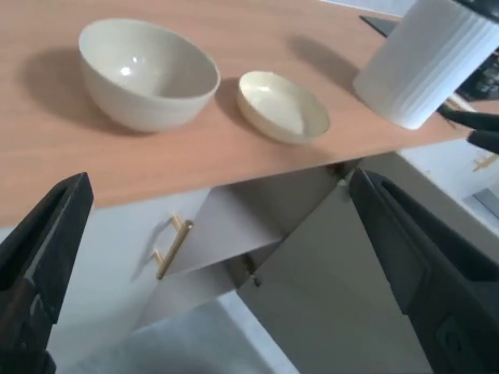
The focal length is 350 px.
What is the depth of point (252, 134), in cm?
42.8
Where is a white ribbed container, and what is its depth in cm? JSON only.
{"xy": [429, 59], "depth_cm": 54.4}
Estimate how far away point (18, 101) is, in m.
0.319
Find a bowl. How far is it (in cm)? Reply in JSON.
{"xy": [148, 73], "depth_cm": 41.6}
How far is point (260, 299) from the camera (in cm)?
97.6
